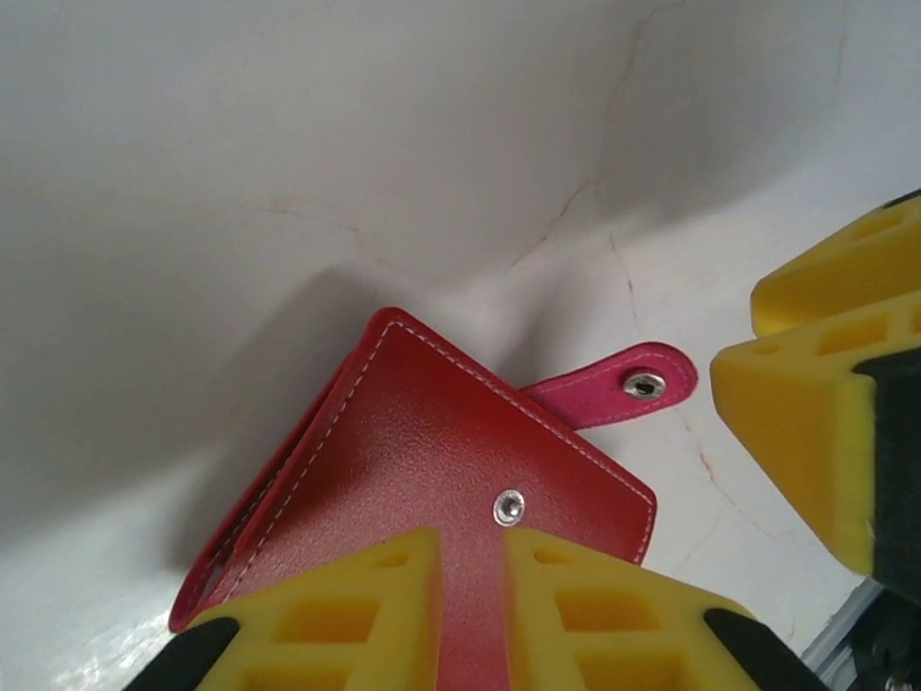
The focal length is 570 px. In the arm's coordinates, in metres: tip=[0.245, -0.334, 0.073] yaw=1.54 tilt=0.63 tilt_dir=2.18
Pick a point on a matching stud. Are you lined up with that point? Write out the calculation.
Matching stud: at (507, 506)
Going straight down, the gripper lands at: (393, 495)
Error right in the image ~ 0.029 m
Error up in the image ~ -0.008 m
Image right, in the arm's axes = (cos(yaw), sin(yaw)) = (cos(1.54), sin(1.54)) = (0.031, 1.000)
Image up, in the arm's axes = (-sin(yaw), cos(yaw)) = (-1.000, 0.031)
Move = error right * image right + error up * image up = 0.029 * (0.031, 1.000) + (-0.008) * (-1.000, 0.031) = (0.009, 0.029) m
Target = tip + move = (0.245, -0.334) + (0.009, 0.029) = (0.254, -0.305) m
Length of the move = sqrt(0.009**2 + 0.029**2) = 0.030 m
Lined up (within 0.02 m)? 0.030 >= 0.02, so no
